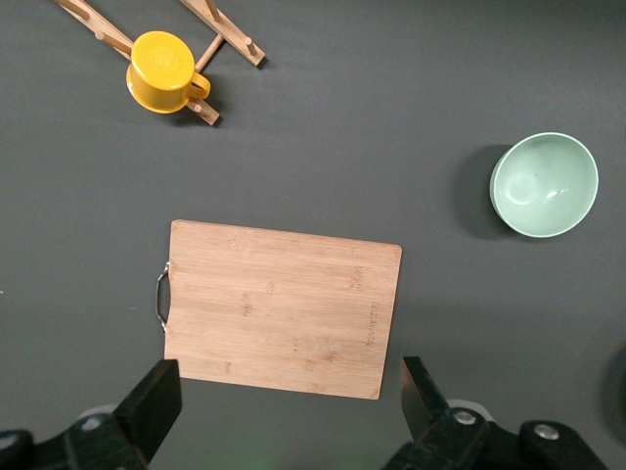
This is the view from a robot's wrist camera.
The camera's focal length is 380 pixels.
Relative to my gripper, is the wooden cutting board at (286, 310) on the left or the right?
Left, I think.
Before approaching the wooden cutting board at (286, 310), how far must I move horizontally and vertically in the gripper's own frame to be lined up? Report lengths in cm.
You'd move 3.4cm to the left and 7.7cm down.
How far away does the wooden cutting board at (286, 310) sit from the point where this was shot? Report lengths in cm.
It's roughly 55.5cm from the lens.
